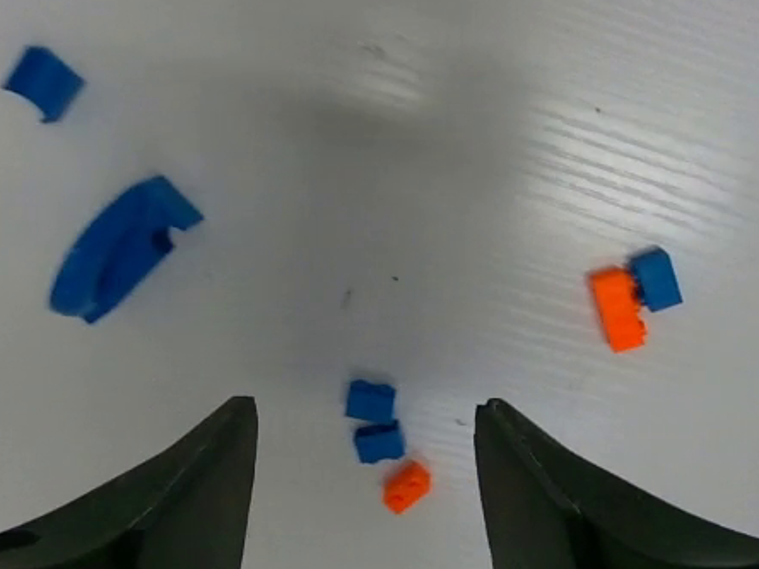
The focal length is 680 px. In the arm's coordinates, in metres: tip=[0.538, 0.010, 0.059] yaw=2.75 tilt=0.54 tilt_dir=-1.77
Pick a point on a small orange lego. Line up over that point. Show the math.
Small orange lego: pixel (411, 481)
Going straight down, the gripper lands at: (391, 308)
Offset right in the image ≈ 0.008 m
Offset up in the image ≈ -0.061 m
Image right, in the arm's axes = (cos(yaw), sin(yaw)) = (cos(2.75), sin(2.75)) = (-0.924, 0.382)
Image up, in the arm's axes = (-sin(yaw), cos(yaw)) = (-0.382, -0.924)
Move = offset right × image right + offset up × image up = 0.008 × (-0.924, 0.382) + (-0.061) × (-0.382, -0.924) = (0.016, 0.059) m
Goal = tip + move = (0.538, 0.010) + (0.016, 0.059) = (0.554, 0.069) m
Length of the move = √(0.016² + 0.059²) = 0.061 m
Lined up to begin with (within 0.02 m)? 0.061 ≥ 0.02, so no
